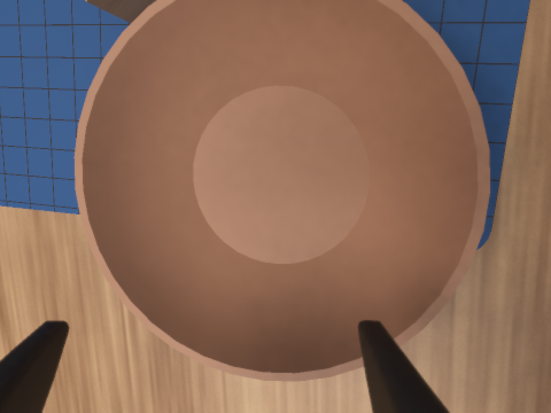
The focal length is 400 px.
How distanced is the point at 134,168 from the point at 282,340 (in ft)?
0.269

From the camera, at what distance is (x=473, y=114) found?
4.26 inches

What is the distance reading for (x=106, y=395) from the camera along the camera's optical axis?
19.5 cm

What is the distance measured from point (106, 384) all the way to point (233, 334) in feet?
0.308

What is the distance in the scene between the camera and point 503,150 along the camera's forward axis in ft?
0.466

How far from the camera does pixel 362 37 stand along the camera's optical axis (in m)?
0.122

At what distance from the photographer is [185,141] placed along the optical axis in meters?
0.154

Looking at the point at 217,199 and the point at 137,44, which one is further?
the point at 217,199

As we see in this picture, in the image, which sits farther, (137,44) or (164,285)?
(164,285)

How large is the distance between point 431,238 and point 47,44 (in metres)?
0.168

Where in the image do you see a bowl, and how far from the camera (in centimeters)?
(281, 178), 15.3 centimeters

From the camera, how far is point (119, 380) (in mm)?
192

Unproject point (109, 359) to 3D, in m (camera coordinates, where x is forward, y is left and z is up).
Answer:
(0.191, 0.080, -0.074)

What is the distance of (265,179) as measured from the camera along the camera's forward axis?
154 millimetres

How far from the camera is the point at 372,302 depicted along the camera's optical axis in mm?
137

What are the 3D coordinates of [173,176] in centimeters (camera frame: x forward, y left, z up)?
(15.6, 4.0, 1.2)

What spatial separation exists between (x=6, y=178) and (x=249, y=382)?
0.477 ft
